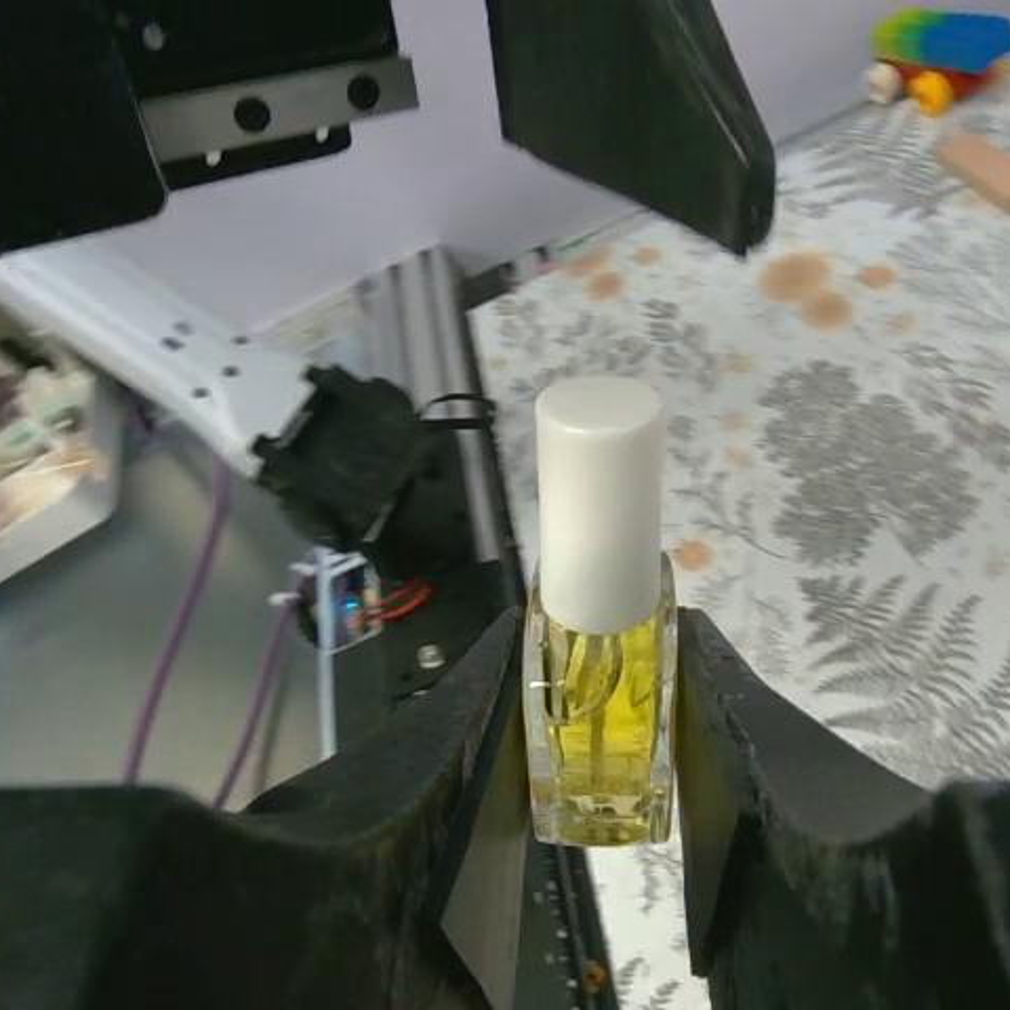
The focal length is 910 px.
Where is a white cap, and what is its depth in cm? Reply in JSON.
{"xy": [602, 421], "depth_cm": 10.3}
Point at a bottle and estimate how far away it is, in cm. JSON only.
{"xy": [596, 678], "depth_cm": 11.6}
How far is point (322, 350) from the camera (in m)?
0.760
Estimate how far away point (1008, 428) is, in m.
0.487
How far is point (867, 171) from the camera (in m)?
0.632
